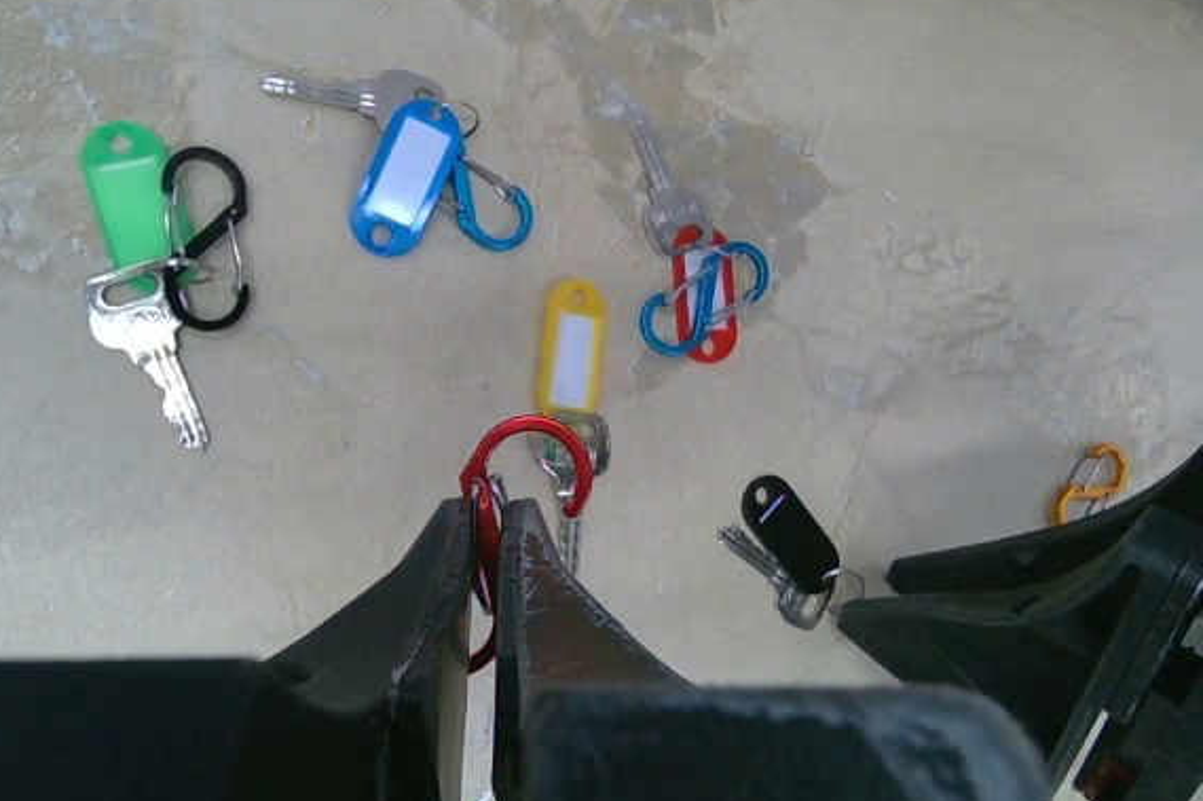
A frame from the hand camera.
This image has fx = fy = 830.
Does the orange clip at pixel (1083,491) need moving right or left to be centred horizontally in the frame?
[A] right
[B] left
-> B
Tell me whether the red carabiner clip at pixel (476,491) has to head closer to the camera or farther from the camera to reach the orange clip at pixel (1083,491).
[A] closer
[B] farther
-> B
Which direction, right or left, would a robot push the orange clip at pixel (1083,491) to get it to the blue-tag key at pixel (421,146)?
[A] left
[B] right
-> A
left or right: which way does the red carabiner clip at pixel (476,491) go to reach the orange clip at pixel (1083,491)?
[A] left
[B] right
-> B
